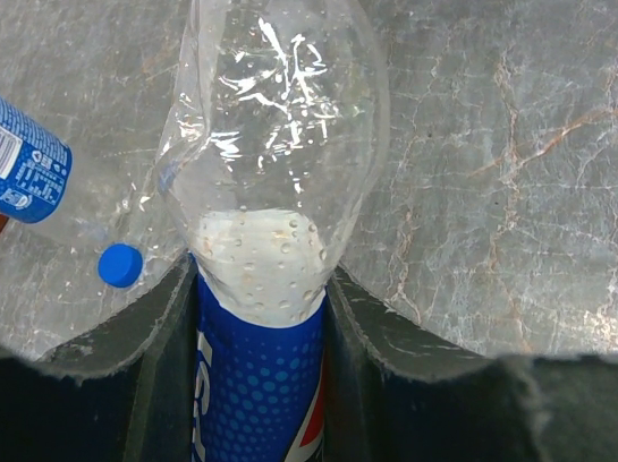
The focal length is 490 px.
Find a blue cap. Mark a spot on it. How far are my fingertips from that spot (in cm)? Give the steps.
Where the fingertips would meet: at (261, 257), depth ≈ 14.9 cm
Blue cap: at (120, 259), depth ≈ 34.1 cm
Ahead = object depth − fingertip depth = 34.1 − 14.9 = 19.2 cm
Right of the fingertips ≈ -10.0 cm
Down from the fingertips ≈ 2.6 cm
Straight-line distance = √(ahead² + right² + down²) = √(19.2² + (-10.0)² + 2.6²) = 21.8 cm
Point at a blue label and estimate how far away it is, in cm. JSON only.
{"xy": [3, 163], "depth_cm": 27.1}
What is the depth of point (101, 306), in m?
0.345
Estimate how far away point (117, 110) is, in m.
0.421
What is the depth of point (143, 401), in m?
0.065
